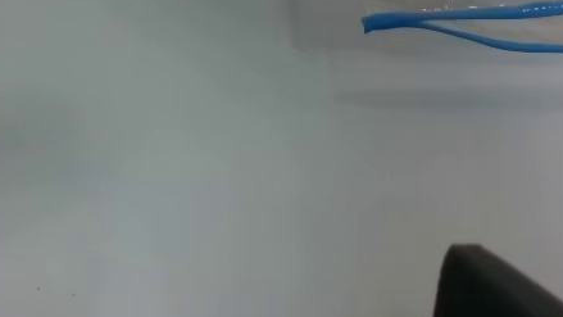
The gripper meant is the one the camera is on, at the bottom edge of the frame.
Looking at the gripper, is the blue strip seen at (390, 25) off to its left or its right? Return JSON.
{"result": "right"}
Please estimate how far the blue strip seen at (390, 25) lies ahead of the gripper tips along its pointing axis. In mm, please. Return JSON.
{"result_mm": 385}
